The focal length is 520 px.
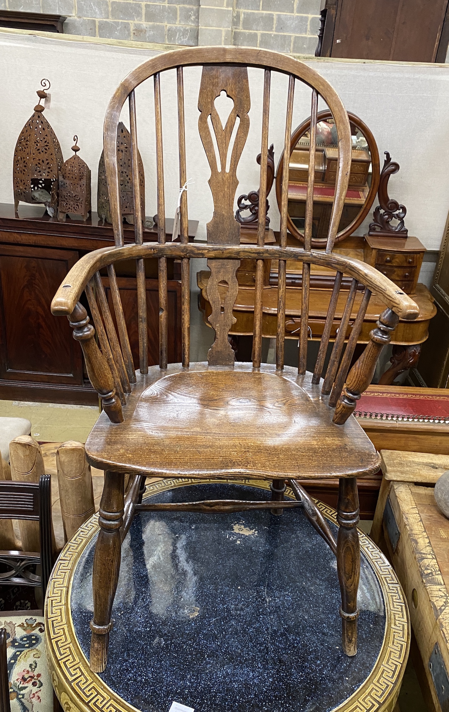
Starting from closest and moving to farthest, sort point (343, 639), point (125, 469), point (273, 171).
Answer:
point (125, 469)
point (343, 639)
point (273, 171)

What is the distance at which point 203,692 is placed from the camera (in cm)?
105

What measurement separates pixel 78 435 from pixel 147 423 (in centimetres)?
129

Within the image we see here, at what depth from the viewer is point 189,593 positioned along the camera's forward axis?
1.28 m

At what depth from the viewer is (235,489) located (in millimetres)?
1652

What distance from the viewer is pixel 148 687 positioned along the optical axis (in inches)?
41.6

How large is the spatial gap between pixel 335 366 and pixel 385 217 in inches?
48.6

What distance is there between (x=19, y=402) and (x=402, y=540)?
6.00ft

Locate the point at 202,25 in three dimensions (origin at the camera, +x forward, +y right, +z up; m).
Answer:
(3.86, -0.16, 2.46)

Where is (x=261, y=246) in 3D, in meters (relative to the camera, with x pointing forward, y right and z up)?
(1.35, 0.10, 0.28)

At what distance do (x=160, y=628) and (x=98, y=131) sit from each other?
201 cm

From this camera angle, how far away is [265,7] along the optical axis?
3859 millimetres

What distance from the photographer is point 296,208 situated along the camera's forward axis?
222cm

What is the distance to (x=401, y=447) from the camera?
1.75 meters

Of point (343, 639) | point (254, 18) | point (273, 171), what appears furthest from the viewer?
point (254, 18)

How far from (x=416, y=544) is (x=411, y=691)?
48 centimetres

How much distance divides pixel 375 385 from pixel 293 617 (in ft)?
3.14

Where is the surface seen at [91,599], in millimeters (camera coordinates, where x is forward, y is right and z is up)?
(1227, -315, -574)

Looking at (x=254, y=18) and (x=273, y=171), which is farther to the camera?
(x=254, y=18)

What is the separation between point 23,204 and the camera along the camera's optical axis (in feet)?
8.01

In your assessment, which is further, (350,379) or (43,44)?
(43,44)

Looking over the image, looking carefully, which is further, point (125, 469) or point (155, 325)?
point (155, 325)

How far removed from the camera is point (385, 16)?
2.64m
